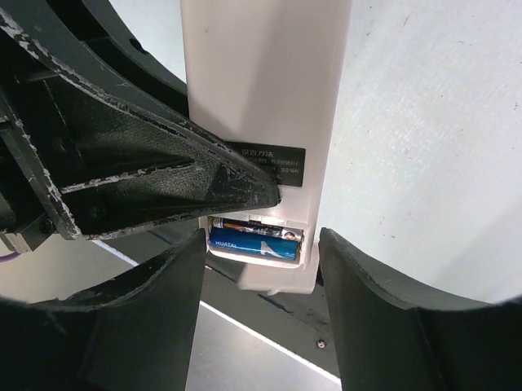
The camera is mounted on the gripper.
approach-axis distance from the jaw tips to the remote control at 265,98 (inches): 0.6
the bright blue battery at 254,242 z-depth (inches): 5.8
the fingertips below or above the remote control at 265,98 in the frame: below
